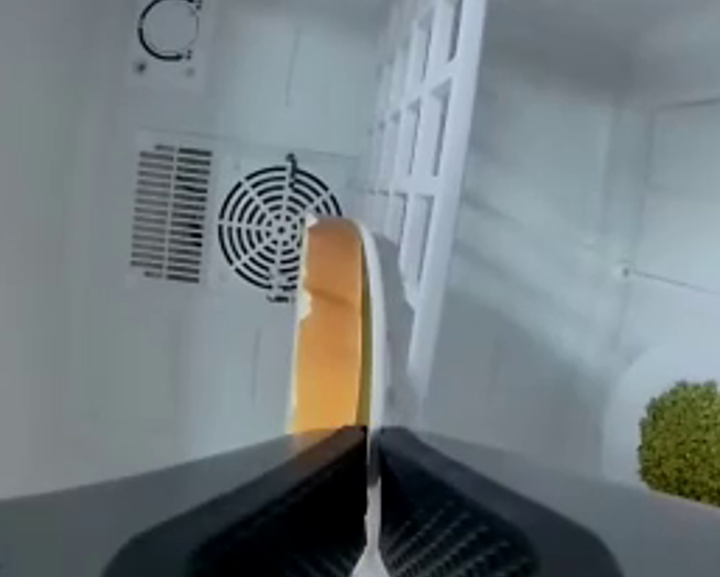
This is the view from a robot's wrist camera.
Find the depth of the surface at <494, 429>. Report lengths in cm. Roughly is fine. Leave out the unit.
34
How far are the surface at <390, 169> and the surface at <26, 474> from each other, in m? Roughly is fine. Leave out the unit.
0.25
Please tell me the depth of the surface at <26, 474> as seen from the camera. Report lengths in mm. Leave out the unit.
197
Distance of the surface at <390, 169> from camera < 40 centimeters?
yes
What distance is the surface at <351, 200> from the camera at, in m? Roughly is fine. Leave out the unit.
0.26
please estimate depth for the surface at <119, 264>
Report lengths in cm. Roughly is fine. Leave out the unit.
26
